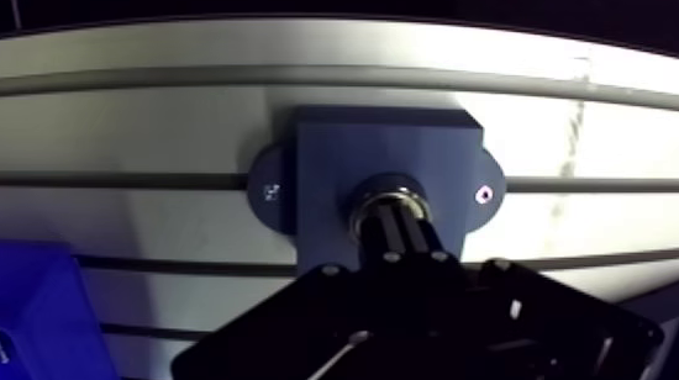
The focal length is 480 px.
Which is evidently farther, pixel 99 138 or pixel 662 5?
pixel 662 5

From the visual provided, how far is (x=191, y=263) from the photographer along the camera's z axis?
23.9cm

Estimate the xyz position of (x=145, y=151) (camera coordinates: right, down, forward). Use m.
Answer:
(-0.089, -0.018, 0.204)

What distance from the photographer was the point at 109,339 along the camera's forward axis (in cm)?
25.8

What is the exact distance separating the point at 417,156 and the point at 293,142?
0.175 ft

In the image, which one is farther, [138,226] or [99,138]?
[138,226]

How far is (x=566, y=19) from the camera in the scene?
40.73 inches

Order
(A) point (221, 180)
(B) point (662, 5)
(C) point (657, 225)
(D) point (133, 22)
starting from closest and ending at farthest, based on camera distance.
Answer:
(D) point (133, 22)
(A) point (221, 180)
(C) point (657, 225)
(B) point (662, 5)

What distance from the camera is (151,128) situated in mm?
200

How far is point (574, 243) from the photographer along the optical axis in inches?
9.53

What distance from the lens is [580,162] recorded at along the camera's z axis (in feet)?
0.719

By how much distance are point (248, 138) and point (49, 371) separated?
0.148 m

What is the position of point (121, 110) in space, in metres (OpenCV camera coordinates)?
(-0.097, -0.036, 0.194)

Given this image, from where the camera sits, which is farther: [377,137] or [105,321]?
[105,321]

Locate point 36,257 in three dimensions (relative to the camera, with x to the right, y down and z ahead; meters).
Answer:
(-0.158, 0.037, 0.210)

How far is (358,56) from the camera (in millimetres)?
191

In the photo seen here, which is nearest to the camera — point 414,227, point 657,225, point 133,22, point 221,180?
point 414,227

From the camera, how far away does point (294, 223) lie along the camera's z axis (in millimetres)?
212

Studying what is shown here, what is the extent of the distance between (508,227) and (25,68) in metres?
0.250

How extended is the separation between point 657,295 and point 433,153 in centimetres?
21.1

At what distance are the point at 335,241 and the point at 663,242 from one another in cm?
21.5

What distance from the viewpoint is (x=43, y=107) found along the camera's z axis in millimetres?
190

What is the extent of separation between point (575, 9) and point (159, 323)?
46.13 inches
